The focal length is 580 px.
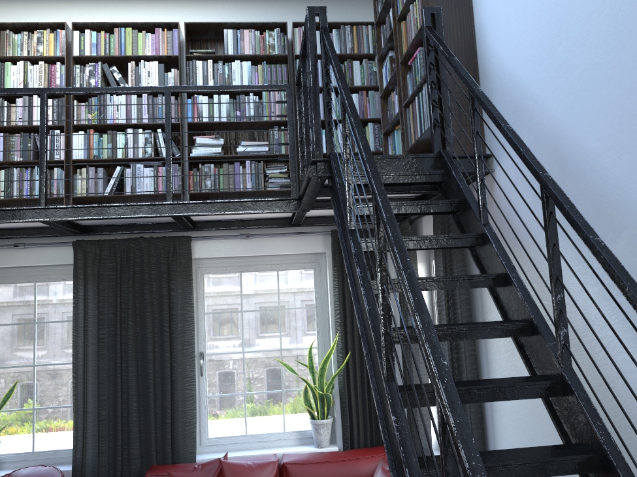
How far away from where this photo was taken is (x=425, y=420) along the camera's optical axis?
14.0 ft

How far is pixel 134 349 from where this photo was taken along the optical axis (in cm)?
463

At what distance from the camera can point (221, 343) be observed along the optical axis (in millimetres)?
4945

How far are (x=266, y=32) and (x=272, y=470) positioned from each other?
11.4 feet

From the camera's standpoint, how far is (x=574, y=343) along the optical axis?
230 cm

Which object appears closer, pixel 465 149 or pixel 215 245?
pixel 465 149

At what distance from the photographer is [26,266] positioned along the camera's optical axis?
191 inches

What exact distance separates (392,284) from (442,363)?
45 centimetres

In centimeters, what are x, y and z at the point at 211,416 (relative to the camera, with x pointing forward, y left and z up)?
(488, 89, -148)

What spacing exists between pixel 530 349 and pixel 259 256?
127 inches

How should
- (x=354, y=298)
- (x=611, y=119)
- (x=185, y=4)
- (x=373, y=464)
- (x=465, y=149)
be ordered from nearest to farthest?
(x=611, y=119)
(x=354, y=298)
(x=465, y=149)
(x=373, y=464)
(x=185, y=4)

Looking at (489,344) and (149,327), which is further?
(149,327)

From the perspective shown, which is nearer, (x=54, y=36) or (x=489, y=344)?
(x=489, y=344)

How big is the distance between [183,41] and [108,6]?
0.71 m

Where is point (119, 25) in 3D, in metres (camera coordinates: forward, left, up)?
(4.73, 1.64, 1.76)

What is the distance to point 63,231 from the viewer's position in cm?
472

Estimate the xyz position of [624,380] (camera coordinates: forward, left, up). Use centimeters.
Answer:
(152, -80, -37)

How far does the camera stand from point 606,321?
159 cm

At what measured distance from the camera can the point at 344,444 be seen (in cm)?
475

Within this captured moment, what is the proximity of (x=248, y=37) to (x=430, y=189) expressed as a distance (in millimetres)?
2256

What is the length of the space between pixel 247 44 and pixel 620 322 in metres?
3.79

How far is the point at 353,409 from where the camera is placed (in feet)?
15.5

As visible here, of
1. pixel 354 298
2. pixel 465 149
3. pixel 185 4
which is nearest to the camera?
pixel 354 298
